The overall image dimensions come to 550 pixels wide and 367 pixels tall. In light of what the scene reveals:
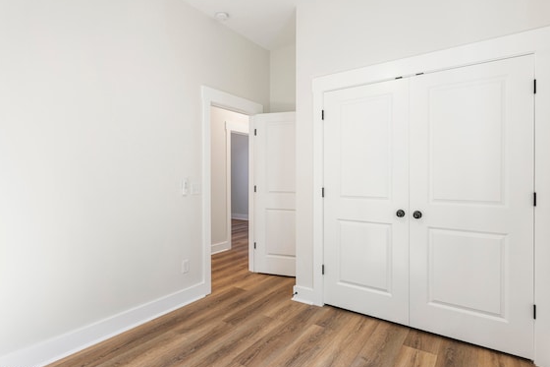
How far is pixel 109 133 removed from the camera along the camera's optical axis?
2298 mm

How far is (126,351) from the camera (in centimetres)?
208

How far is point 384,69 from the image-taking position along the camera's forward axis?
2.47 metres

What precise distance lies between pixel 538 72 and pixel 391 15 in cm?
111

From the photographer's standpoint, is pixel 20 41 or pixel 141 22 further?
pixel 141 22

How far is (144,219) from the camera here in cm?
255

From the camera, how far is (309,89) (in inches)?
113

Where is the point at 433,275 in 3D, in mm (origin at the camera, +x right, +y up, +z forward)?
(1198, -698, 2307)

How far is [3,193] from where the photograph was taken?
1760 millimetres

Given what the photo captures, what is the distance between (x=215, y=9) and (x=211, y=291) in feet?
9.48

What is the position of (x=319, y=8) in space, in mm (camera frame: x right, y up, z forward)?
(415, 1635, 2811)

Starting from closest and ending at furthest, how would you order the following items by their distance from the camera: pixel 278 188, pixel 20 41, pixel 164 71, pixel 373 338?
pixel 20 41, pixel 373 338, pixel 164 71, pixel 278 188

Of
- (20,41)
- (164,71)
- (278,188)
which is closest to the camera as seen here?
(20,41)

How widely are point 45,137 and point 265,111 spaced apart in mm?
2559

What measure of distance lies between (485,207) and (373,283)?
104 cm

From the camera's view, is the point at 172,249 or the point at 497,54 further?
the point at 172,249

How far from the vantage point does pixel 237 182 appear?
8978 millimetres

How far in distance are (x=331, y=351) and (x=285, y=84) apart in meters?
3.09

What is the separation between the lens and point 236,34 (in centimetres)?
349

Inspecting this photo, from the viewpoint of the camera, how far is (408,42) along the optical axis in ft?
7.79

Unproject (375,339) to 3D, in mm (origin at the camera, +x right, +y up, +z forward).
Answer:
(741, -1152, 2244)

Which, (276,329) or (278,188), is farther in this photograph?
(278,188)

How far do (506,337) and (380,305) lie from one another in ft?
2.71
